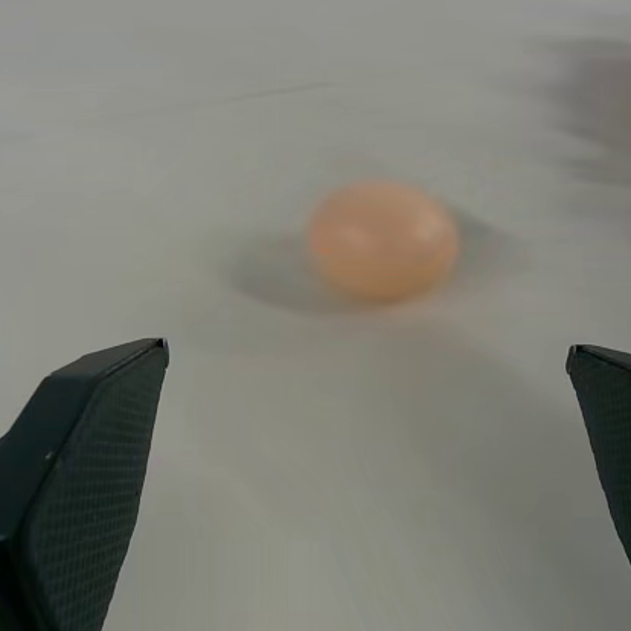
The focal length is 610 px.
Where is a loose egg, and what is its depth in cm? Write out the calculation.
Position in the image: (384, 240)
Opposite edges: (307, 242), (458, 242)
Apparent size = 458 − 307 = 151 px
Real size ≈ 4.9 cm
Depth = focal length × real size ÷ apparent size = 610 × 4.9 ÷ 151 = 19.8 cm
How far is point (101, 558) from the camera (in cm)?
7.3
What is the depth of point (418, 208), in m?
0.19
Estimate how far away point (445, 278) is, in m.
0.21
